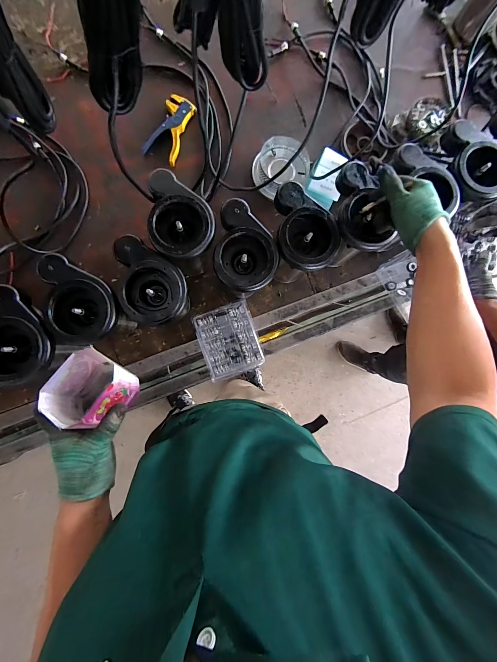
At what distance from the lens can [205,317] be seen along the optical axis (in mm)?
637

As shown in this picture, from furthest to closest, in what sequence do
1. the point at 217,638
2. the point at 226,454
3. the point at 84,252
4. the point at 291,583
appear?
1. the point at 84,252
2. the point at 226,454
3. the point at 291,583
4. the point at 217,638

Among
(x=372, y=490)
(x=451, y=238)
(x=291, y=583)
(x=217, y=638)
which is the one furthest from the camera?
(x=451, y=238)

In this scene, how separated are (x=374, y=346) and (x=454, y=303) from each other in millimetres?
1130

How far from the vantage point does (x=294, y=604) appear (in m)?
0.174

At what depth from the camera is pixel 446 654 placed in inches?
6.12

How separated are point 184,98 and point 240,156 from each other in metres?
0.193

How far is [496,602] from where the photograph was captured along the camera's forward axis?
0.166 meters

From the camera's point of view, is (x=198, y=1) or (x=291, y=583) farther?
(x=198, y=1)

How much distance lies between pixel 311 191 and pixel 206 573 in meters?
0.746

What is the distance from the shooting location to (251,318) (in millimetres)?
657

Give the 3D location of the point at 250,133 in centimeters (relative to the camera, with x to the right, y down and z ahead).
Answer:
(0.5, -50.6, 68.3)

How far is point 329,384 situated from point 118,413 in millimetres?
1276

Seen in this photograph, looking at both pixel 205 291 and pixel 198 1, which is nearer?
pixel 198 1

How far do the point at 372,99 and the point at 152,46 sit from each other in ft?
1.885

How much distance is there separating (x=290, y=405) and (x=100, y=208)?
115.4cm

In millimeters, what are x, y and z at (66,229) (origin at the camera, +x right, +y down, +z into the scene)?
(-440, -246, 645)

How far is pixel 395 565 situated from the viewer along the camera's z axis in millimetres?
196

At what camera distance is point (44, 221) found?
2.164ft

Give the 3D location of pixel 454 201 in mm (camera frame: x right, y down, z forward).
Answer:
(403, -253, 522)

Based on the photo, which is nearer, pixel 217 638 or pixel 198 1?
pixel 217 638

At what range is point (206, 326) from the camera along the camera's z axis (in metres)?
0.634

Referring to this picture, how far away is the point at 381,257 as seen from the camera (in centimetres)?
67.5
